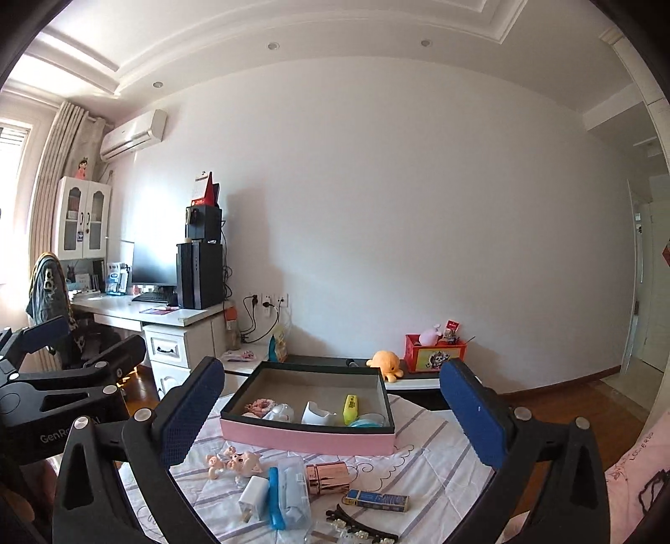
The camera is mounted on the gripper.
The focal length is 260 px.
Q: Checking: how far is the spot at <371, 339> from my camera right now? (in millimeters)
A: 1539mm
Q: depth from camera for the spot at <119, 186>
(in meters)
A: 1.667m
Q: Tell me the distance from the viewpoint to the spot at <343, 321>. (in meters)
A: 1.545m
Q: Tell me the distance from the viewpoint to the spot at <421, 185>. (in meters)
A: 1.442m
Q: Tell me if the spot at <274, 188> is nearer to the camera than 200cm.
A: Yes
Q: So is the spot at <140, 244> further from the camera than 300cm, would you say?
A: No
